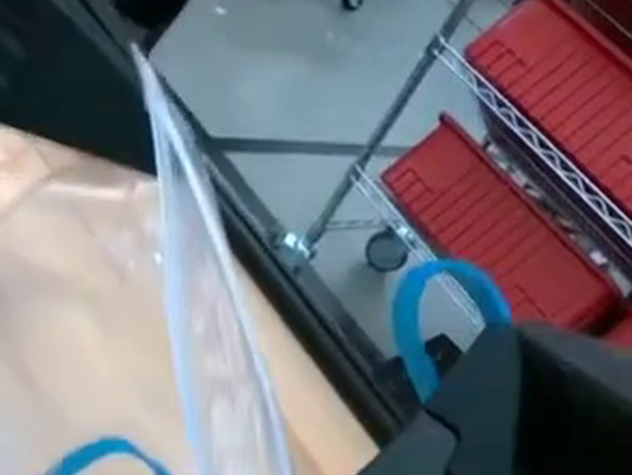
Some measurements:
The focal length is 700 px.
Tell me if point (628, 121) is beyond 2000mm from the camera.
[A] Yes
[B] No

B

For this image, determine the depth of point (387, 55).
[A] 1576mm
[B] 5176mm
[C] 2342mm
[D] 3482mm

D

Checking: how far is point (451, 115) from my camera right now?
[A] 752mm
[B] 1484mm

B

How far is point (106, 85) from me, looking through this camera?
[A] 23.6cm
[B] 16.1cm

B

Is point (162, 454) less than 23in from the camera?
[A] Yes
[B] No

A

